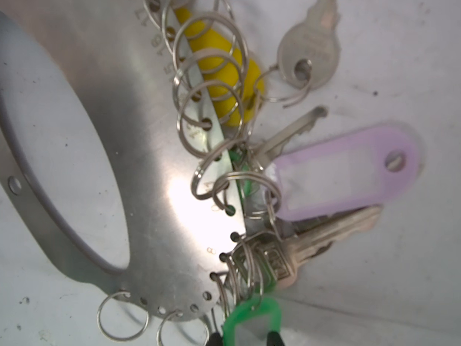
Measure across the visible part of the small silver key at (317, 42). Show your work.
Real size ≈ 1.8 cm
Endpoints: (280, 42), (338, 42)
Size in the image = 338 - 280 = 58 px
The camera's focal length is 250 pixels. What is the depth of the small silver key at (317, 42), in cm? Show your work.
Distance from the camera = focal length * real size / size in the image = 250 * 1.8 / 58 = 7.8 cm
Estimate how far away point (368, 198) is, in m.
0.084
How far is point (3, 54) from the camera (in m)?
0.111
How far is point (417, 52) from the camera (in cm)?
7.2
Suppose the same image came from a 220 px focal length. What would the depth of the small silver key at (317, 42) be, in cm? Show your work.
Distance from the camera = focal length * real size / size in the image = 220 * 1.8 / 58 = 6.8 cm
